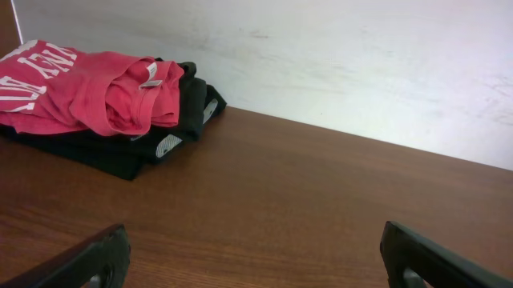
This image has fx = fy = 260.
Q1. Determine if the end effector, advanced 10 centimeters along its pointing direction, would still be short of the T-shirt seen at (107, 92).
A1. Yes

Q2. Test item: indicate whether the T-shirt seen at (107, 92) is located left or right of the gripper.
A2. Left

